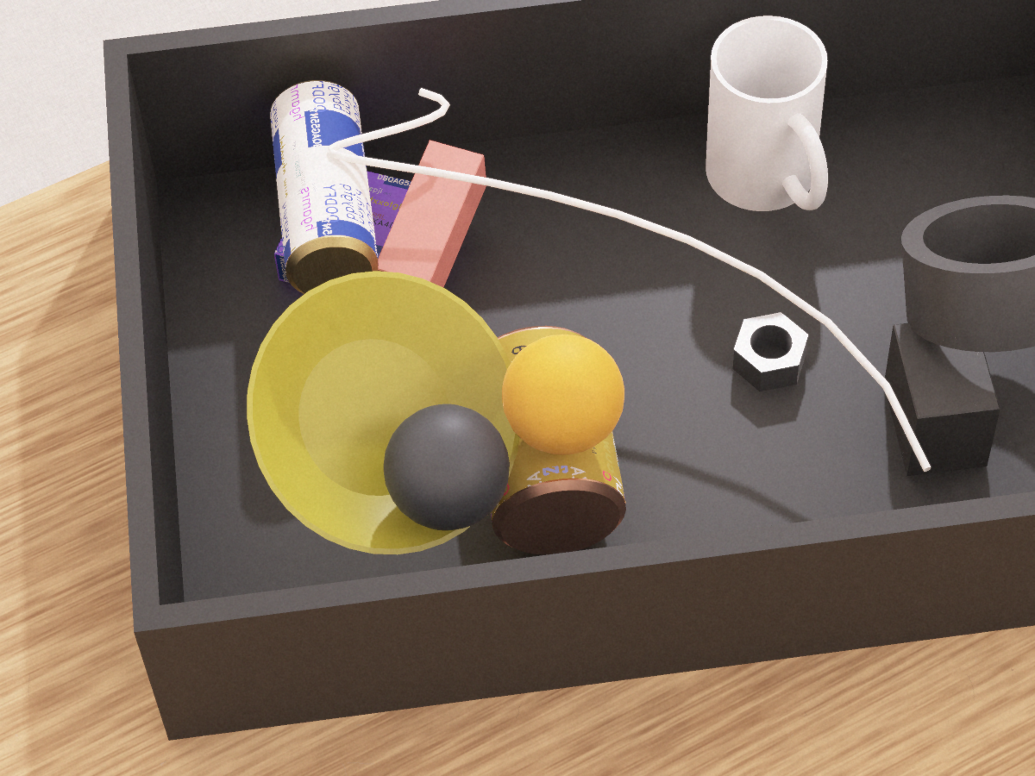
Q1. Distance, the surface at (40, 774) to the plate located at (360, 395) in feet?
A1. Somewhere around 0.9 ft.

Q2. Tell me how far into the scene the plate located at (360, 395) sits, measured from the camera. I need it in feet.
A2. The camera is 4.5 ft from the plate located at (360, 395).

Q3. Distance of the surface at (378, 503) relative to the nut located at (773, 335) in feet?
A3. They're about 0.9 ft apart.

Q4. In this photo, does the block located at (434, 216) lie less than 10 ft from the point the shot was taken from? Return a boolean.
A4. True

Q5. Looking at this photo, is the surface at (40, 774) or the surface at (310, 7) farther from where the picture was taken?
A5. The surface at (310, 7) is further.

